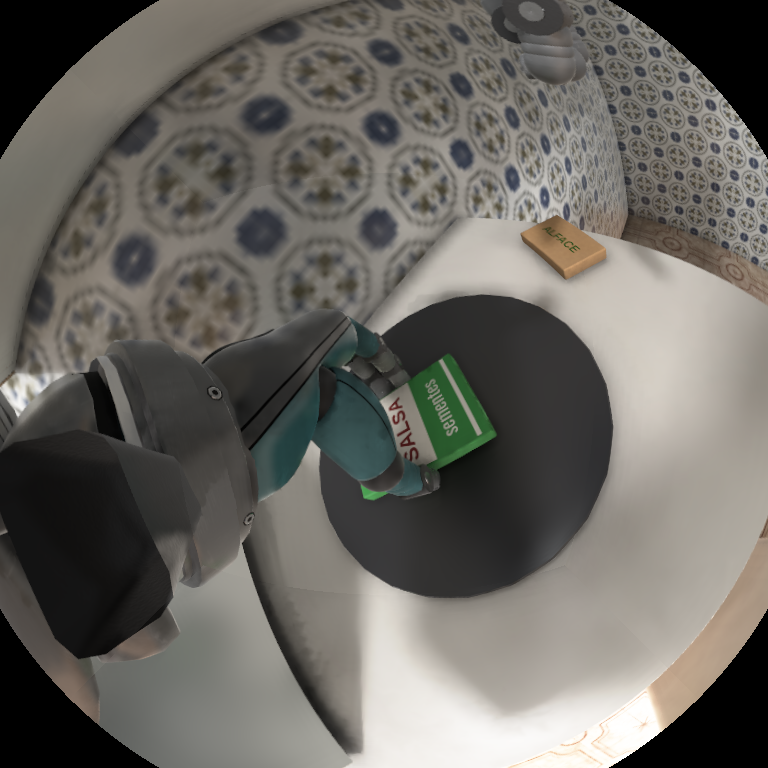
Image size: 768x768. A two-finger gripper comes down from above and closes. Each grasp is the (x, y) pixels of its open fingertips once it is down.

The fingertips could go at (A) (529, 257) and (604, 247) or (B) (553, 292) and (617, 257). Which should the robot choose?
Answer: A

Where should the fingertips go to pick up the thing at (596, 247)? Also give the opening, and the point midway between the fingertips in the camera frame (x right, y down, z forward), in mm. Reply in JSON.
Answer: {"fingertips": [[517, 251], [576, 224]], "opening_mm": 89, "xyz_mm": [191, -171, 238]}

